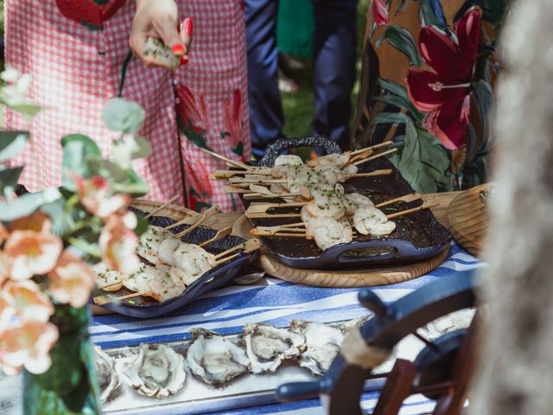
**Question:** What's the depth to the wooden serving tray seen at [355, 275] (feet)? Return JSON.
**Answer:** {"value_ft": 5.1}

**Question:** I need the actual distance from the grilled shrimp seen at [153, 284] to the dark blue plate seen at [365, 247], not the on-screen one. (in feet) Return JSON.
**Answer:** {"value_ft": 1.0}

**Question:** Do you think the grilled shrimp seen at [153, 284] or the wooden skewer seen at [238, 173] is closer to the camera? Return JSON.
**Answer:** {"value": "grilled shrimp"}

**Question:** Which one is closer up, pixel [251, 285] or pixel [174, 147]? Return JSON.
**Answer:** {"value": "pixel [251, 285]"}

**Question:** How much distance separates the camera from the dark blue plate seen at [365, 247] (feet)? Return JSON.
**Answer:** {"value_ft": 5.1}

